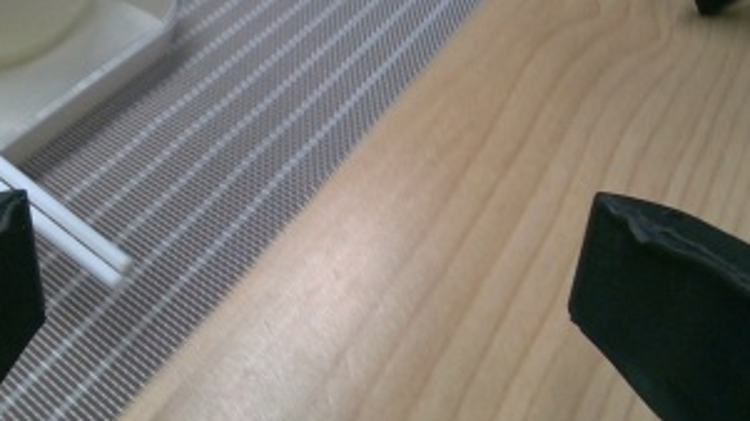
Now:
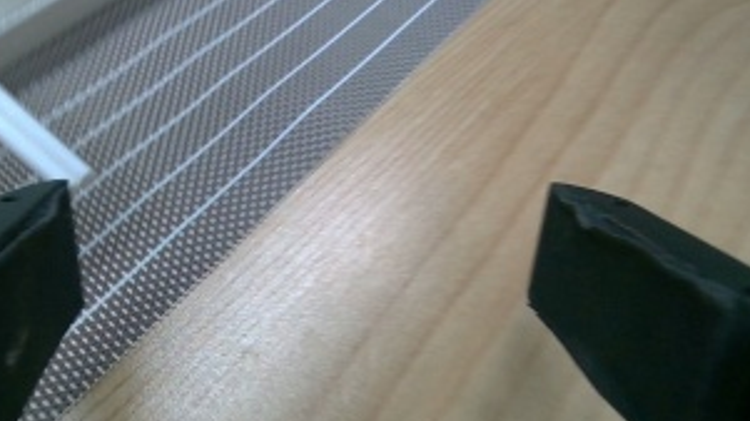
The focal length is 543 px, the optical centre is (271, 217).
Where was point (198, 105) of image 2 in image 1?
[193, 174]
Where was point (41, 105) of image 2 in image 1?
[62, 185]
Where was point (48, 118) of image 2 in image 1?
[69, 195]
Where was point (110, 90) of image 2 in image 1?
[119, 168]
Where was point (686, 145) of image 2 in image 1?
[598, 172]
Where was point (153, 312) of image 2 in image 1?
[170, 347]
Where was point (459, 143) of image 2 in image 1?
[411, 186]
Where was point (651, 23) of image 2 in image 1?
[564, 72]
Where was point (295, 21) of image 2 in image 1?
[268, 96]
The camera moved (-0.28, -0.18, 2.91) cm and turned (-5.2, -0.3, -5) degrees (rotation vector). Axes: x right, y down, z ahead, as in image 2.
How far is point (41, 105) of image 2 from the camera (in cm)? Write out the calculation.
Same point in image 1: (62, 185)
Lens distortion: small
With the camera's turn undone = (62, 185) rotated by (5.2, 0.3, 5) degrees = (69, 117)
Disparity in x = 69 - 41 = 28 px
Pixels from centre = 69 - 271 = -202 px
Depth = (focal length * move right - pixels from centre * move ahead) / disparity = (543 * (-0.28) - (-202) * 2.91) / 28 = (-152.04 - (-587.82)) / 28 = 435.78 / 28 = 15.6 cm
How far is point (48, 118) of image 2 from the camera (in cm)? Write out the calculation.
Same point in image 1: (69, 195)
Lens distortion: small
With the camera's turn undone = (69, 195) rotated by (5.2, 0.3, 5) degrees = (75, 128)
Disparity in x = 75 - 48 = 27 px
Pixels from centre = 75 - 271 = -196 px
Depth = (focal length * move right - pixels from centre * move ahead) / disparity = (543 * (-0.28) - (-196) * 2.91) / 27 = (-152.04 - (-570.36)) / 27 = 418.32 / 27 = 15.5 cm
